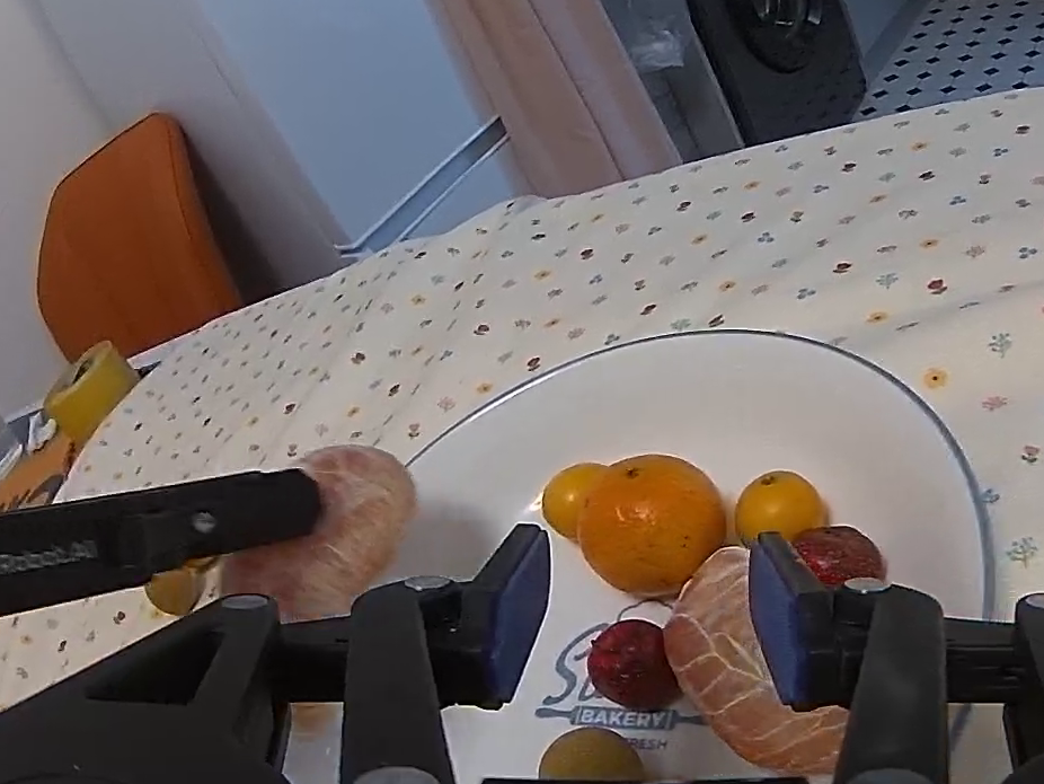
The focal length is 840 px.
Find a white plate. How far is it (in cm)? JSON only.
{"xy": [736, 402], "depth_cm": 25.8}
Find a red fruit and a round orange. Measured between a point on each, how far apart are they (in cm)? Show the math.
Red fruit: pixel (630, 667), depth ≈ 20.7 cm
Round orange: pixel (649, 525), depth ≈ 22.6 cm
Gap in the image plane ≈ 3.5 cm
Depth gap = 22.6 - 20.7 = 1.9 cm
Distance = √(gap in the image plane² + depth gap²) = √(3.5² + 1.9²) = 4.0 cm
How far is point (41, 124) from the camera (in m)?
1.12
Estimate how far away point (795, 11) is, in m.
1.80
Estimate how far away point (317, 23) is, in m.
0.98
